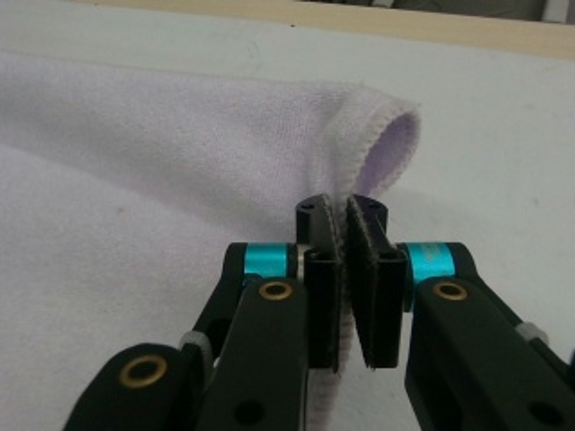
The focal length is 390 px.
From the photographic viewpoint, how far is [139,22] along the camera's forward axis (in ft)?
1.057

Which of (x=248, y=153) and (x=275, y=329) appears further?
(x=248, y=153)

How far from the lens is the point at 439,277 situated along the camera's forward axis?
0.074 metres

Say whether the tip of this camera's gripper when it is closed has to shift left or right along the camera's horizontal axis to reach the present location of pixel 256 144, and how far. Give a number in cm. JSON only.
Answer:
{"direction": "left", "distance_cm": 2.5}

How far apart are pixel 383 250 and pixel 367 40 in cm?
22.1

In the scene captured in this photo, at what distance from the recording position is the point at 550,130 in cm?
19.1

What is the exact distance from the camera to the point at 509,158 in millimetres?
184

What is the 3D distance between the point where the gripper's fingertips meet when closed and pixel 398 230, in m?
0.067

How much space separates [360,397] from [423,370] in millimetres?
69

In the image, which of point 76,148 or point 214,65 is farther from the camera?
point 214,65

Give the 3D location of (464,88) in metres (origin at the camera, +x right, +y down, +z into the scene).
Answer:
(0.100, -0.072, 0.217)

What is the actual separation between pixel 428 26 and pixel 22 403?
33.0 centimetres

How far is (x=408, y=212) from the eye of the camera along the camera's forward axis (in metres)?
0.174

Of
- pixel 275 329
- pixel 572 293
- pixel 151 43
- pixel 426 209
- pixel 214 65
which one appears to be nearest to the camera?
pixel 275 329

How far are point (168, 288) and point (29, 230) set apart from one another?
0.291 ft

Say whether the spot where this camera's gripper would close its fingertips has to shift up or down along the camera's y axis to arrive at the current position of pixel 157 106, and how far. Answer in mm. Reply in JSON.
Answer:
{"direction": "up", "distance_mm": 56}

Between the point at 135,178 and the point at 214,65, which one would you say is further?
the point at 214,65

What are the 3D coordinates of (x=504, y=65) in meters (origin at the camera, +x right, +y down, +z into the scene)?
(0.128, -0.089, 0.225)

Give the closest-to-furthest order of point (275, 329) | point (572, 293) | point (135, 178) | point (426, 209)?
point (275, 329) → point (572, 293) → point (426, 209) → point (135, 178)

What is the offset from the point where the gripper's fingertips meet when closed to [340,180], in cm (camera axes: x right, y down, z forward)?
(0.6, -1.8, 2.0)

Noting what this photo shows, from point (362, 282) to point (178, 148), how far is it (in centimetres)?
11.8

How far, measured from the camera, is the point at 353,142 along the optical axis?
13.2 cm

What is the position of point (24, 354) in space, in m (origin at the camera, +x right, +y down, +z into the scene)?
(-0.106, 0.056, 0.160)

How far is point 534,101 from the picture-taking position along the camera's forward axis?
204 mm

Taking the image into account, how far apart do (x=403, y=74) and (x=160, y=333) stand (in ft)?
0.637

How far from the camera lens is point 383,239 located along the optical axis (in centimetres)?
8.5

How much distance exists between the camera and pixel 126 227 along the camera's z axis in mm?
191
